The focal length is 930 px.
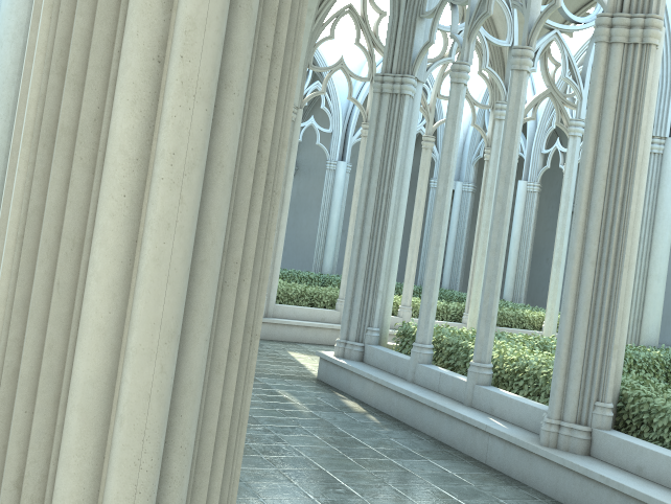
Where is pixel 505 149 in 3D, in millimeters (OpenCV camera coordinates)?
(1738, -1053, 9360)

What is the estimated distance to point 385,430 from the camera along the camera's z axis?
9.44 meters

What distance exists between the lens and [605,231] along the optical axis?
7668 mm

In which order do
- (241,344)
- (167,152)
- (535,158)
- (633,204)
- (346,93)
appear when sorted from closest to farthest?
1. (167,152)
2. (241,344)
3. (633,204)
4. (535,158)
5. (346,93)

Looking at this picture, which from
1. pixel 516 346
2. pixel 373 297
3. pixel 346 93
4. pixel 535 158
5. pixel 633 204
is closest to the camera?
pixel 633 204

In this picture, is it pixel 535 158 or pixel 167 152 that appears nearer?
pixel 167 152

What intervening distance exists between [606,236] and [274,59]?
5.65m

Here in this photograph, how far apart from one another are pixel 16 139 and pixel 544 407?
6507 mm

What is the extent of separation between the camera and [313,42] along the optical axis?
16.5 metres

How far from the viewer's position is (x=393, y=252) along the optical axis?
476 inches

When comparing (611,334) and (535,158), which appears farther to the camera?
(535,158)

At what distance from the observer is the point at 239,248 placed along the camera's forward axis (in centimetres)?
254

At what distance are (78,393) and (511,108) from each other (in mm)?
7654

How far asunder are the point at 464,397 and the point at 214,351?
284 inches

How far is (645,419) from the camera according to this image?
24.9 feet

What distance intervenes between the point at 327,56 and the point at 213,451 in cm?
2491

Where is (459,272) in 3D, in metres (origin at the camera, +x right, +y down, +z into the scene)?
(3.58, 0.59, 26.68)

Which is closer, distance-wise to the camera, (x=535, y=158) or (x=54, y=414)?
(x=54, y=414)

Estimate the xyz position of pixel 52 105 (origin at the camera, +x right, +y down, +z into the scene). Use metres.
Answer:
(-0.72, -0.38, 2.40)

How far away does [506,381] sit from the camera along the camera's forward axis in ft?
31.9

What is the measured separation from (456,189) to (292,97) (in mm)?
24426

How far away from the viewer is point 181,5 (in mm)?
2278

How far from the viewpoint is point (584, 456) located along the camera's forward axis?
7533mm
